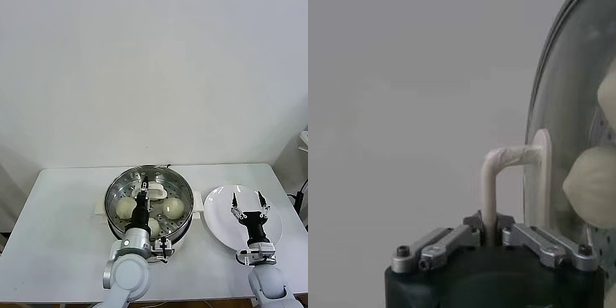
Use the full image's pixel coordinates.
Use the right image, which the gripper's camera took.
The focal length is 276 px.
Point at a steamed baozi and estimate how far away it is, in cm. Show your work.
Pixel: (601, 187)
Endpoints: (600, 146), (600, 228)
Span in the image = 228 - 146 = 82 px
Real span ≈ 7.1 cm
Depth = focal length * real span / span in the image = 276 * 7.1 / 82 = 23.9 cm
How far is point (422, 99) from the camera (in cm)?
50.4
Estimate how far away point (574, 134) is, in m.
0.28
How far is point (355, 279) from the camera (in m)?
0.48
